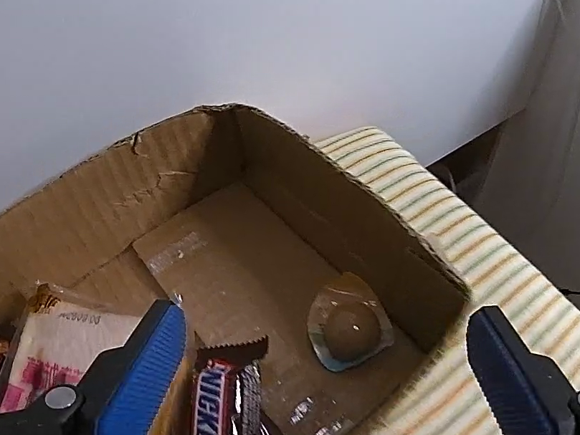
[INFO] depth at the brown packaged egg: 19.5 centimeters.
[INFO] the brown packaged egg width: 3.7 centimeters.
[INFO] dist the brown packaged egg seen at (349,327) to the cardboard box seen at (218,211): 10.4 centimeters.
